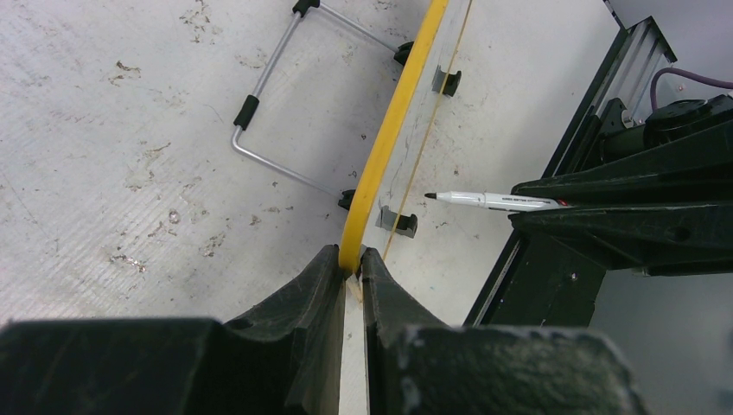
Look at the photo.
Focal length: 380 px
- Is the surface at (240, 187) farther from the camera than the surface at (465, 319)?
- No
- I'd like the distance from the camera to the surface at (203, 41).
- 28.4 cm
- how far is it the surface at (308, 385) to the surface at (341, 130)
- 28.4 cm
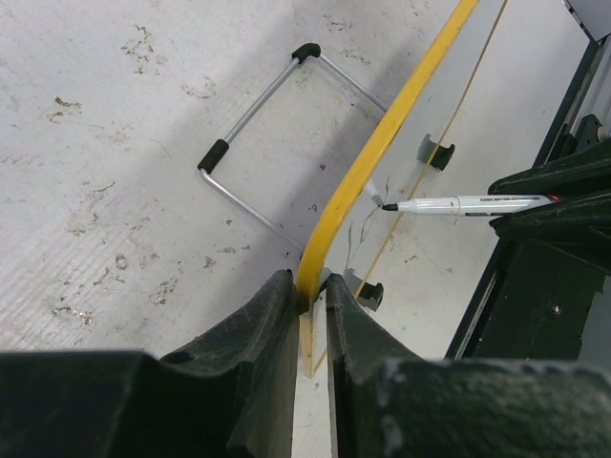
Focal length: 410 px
- Is the surface at (458, 242) farther from the camera than the surface at (559, 64)?
- No
- I'd like the distance from the camera to the surface at (492, 135).
- 44.5 cm
- how far is it the surface at (485, 269) to the surface at (460, 193)
- 8.1 cm
